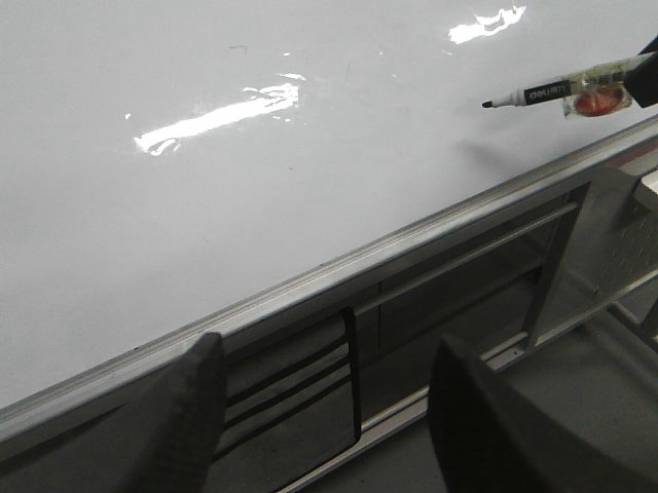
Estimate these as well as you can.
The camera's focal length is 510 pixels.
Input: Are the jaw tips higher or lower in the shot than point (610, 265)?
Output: lower
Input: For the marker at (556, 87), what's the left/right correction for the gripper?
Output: 14.8 centimeters to the right
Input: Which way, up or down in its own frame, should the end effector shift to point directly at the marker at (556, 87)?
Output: up
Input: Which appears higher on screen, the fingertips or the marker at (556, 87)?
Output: the marker at (556, 87)
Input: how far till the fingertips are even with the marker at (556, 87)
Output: ~23.6 centimeters
